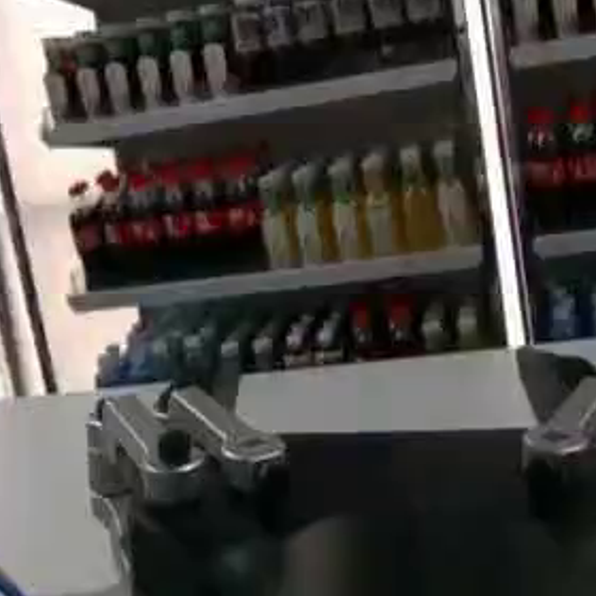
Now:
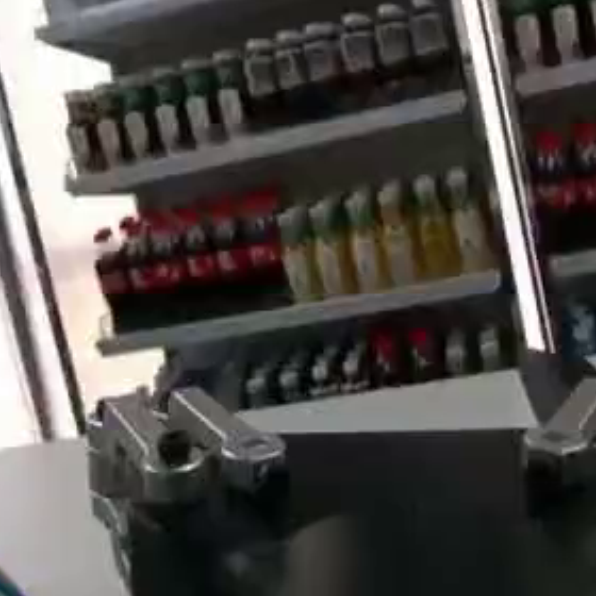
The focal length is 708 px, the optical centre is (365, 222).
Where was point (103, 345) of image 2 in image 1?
[75, 301]
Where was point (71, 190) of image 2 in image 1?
[47, 140]
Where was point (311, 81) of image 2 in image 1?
[300, 42]
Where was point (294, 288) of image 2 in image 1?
[272, 253]
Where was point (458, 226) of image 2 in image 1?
[442, 199]
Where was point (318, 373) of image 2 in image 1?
[292, 340]
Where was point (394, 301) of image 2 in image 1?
[374, 272]
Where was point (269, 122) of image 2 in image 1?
[254, 81]
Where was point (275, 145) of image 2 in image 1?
[259, 106]
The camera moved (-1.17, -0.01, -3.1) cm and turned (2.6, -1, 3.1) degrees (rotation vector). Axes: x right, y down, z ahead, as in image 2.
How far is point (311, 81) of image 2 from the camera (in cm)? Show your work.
Same point in image 1: (300, 42)
Lens distortion: small
Corrected for the turn = (300, 42) rotated by (-2.6, 1, -3.1) degrees = (304, 79)
Parallax in x = 304 - 311 = -7 px, too small to triangulate
Estimated depth: about 145.0 cm
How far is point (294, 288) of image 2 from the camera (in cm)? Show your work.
Same point in image 1: (272, 253)
Lens distortion: small
Corrected for the turn = (272, 253) rotated by (-2.6, 1, -3.1) degrees = (287, 290)
Parallax in x = 287 - 294 = -7 px, too small to triangulate
Estimated depth: about 145.8 cm
